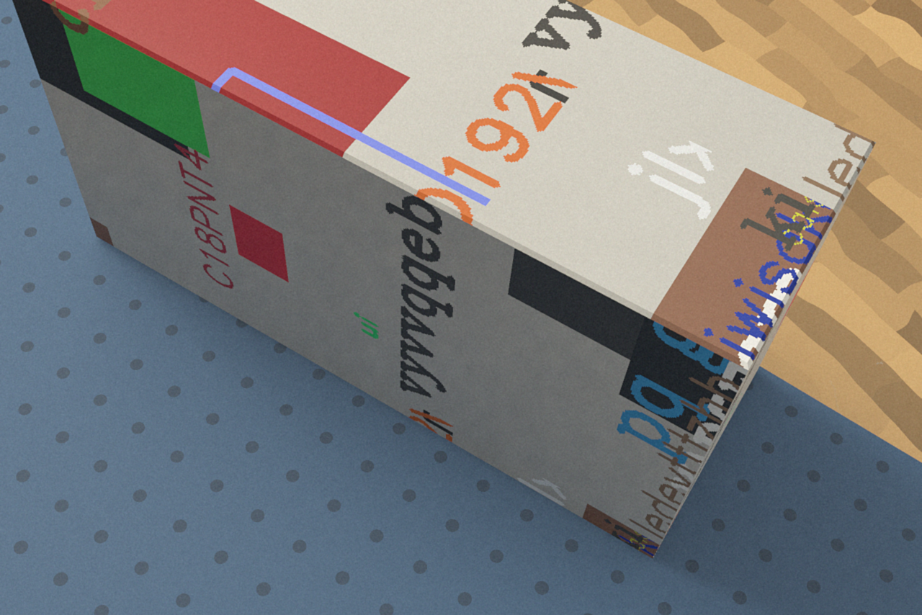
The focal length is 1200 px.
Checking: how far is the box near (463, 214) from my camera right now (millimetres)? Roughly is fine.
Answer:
222 mm.
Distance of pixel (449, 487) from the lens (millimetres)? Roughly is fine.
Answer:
Roughly 293 mm.
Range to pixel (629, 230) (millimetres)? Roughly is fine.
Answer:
I'd estimate 222 mm.
